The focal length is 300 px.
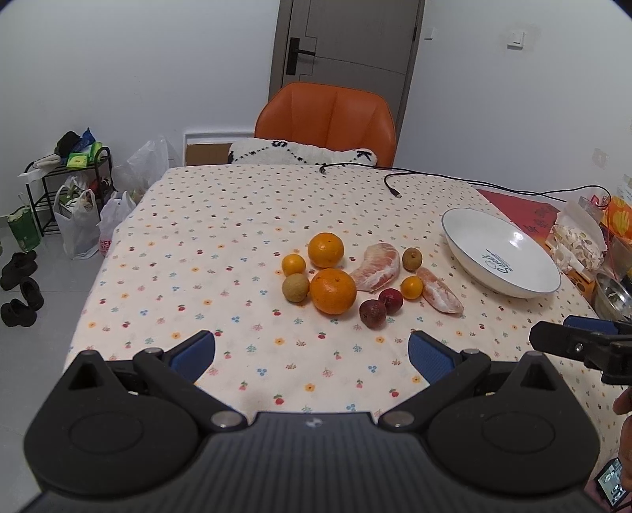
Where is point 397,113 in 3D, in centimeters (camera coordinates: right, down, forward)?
(54.6, -98.4, 169.9)

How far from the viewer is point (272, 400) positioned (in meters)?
0.194

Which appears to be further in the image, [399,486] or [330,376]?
[330,376]

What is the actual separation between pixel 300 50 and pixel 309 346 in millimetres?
1690

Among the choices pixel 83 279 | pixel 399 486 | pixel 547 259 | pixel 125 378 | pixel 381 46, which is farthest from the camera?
pixel 381 46

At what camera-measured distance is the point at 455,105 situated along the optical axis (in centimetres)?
122.5

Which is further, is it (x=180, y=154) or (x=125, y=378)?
(x=180, y=154)

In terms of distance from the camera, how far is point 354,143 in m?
0.940

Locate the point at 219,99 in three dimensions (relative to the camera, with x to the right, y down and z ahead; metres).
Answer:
(-0.544, -0.943, 1.435)

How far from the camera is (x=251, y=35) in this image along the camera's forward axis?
1.237 metres

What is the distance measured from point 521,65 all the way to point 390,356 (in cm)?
129.7

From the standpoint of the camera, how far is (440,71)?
1.271 meters

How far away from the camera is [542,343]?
0.137 metres

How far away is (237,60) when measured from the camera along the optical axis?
131.6 centimetres

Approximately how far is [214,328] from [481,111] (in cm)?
141.4

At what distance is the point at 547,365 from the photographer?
2.76 inches

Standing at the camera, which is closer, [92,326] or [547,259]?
[92,326]

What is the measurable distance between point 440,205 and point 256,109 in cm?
141.0

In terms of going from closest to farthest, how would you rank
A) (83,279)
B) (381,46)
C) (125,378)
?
(125,378), (83,279), (381,46)

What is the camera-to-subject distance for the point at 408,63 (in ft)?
4.877

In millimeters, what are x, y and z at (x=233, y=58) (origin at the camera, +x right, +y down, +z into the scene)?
(-452, -1146, 1302)

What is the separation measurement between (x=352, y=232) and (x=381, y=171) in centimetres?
30.4

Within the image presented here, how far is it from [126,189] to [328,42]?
1.418 m
